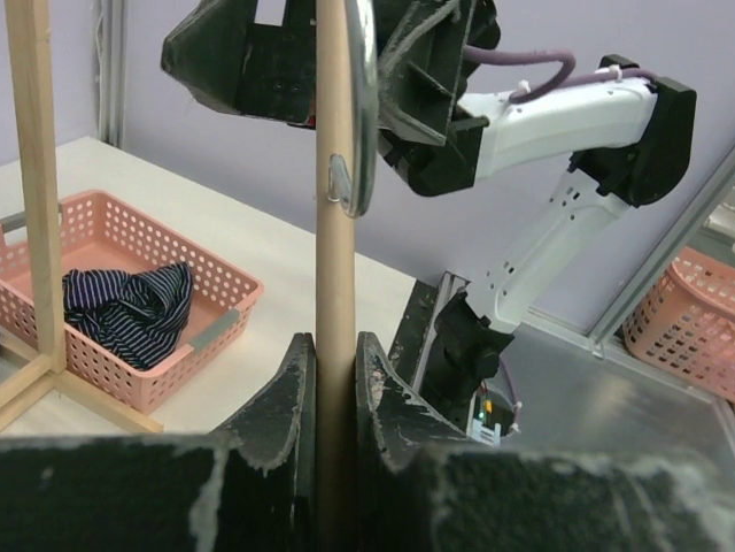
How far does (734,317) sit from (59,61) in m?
1.192

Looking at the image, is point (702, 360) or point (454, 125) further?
point (702, 360)

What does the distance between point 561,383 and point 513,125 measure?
20.89 inches

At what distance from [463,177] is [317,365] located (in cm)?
30.5

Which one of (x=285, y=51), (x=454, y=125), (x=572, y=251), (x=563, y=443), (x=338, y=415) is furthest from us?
(x=563, y=443)

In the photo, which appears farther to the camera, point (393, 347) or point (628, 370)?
point (628, 370)

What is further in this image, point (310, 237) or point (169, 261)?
point (310, 237)

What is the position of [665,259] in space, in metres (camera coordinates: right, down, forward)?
(0.480, -0.027, 0.818)

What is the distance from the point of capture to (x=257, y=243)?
0.843m

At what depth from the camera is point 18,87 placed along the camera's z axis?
339 millimetres

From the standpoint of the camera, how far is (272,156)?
93.3 cm

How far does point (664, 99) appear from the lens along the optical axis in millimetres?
438

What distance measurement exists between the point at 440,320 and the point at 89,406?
0.408 metres

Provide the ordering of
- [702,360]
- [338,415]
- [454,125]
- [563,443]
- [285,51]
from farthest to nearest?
[702,360] > [563,443] > [454,125] > [285,51] > [338,415]

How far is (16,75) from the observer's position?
334 mm

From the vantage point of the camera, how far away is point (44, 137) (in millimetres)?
356

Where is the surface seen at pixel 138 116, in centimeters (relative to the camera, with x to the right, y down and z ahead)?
(-45.8, -31.7, 96.7)

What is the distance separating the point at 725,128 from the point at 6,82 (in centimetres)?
107.6

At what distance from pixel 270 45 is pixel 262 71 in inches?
0.57

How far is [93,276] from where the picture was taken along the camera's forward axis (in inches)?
22.27

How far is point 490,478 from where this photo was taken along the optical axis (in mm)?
38

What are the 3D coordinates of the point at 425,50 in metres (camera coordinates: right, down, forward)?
(0.027, -0.107, 0.236)

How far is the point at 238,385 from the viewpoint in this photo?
59.1 centimetres
